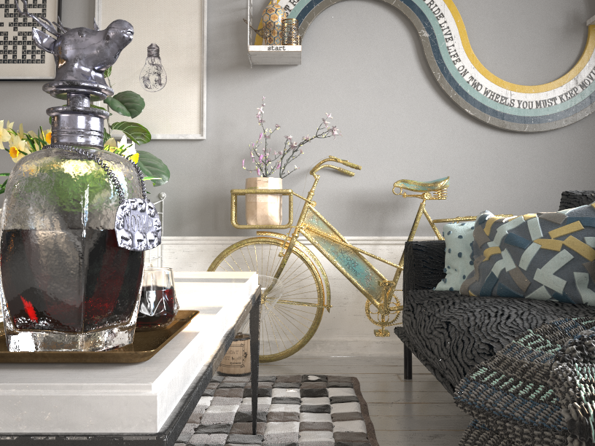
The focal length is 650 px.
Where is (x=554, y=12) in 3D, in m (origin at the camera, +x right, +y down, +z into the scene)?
(1.34, -1.10, 3.30)

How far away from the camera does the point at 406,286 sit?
8.90 feet

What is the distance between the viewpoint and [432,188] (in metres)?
3.01

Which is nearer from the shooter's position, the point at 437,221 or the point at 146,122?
the point at 437,221

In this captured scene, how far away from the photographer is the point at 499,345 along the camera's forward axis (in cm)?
155

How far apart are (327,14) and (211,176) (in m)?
1.04

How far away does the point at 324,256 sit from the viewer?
3298 millimetres

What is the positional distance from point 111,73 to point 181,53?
0.38 metres

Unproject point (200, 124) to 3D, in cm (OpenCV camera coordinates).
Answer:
(-50, -50, 328)

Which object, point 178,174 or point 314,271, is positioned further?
point 178,174

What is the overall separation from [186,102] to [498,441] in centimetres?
252

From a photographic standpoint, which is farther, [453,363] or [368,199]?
[368,199]

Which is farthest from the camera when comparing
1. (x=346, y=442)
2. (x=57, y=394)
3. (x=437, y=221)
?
(x=437, y=221)

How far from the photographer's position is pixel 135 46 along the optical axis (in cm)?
328

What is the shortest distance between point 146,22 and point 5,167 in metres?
1.04

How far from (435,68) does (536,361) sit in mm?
2301

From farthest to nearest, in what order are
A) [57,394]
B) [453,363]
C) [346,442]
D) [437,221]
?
1. [437,221]
2. [346,442]
3. [453,363]
4. [57,394]

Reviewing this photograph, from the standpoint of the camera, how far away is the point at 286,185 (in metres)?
3.30

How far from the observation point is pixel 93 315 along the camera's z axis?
2.30ft

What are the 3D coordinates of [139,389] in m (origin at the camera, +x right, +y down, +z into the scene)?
(-0.14, 0.15, 0.60)

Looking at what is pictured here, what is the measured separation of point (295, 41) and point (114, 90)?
0.97 meters

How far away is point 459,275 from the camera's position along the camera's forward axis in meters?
2.45

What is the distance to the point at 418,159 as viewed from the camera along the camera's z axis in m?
3.30
